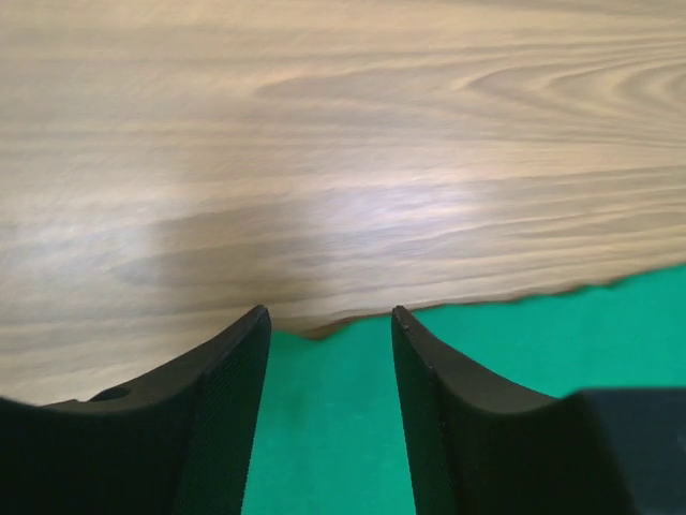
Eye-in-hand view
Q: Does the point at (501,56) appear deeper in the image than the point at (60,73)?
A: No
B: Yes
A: B: Yes
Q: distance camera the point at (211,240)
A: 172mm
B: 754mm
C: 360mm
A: A: 172mm
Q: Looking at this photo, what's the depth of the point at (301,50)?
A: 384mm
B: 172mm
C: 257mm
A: B: 172mm
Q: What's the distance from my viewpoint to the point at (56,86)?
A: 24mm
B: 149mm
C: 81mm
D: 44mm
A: B: 149mm
